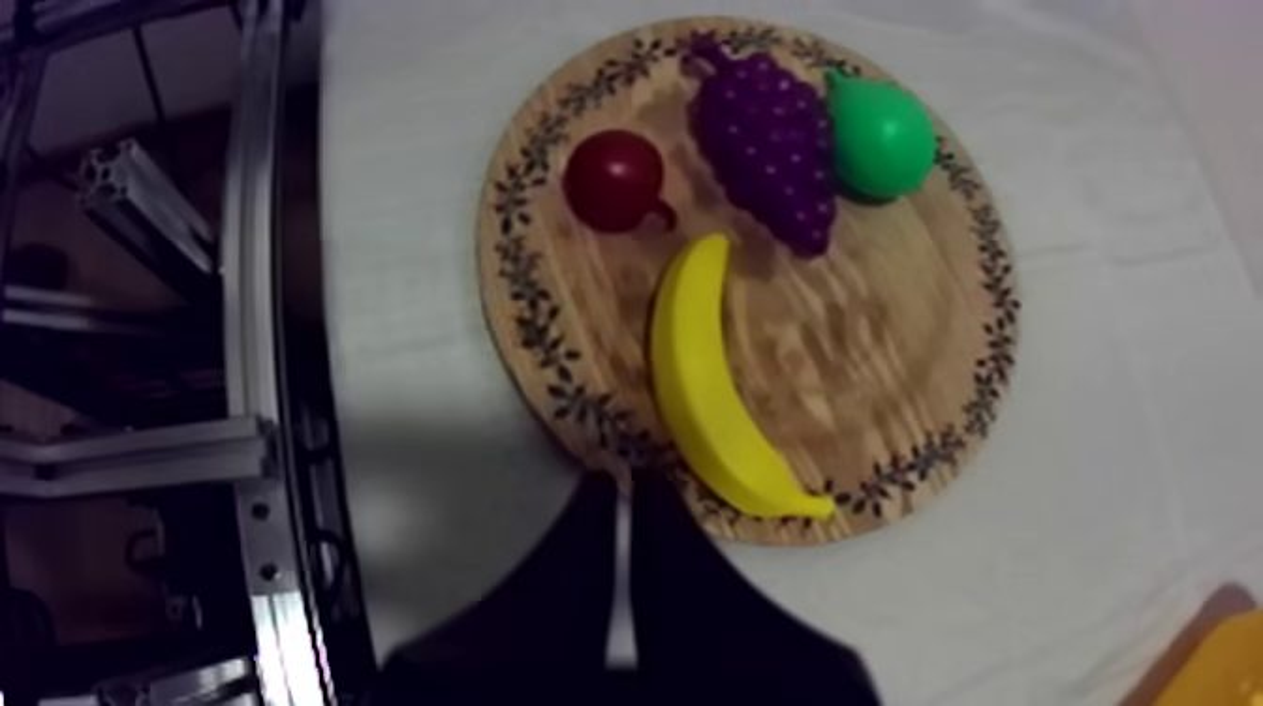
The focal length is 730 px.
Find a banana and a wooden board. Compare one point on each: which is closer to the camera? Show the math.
Banana: at (730, 455), depth ≈ 30.4 cm
Wooden board: at (871, 329), depth ≈ 37.6 cm
Compare the depths: 30.4 < 37.6
Answer: banana
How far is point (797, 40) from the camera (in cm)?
41.3
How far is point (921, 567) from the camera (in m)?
0.348
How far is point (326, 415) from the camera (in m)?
0.324
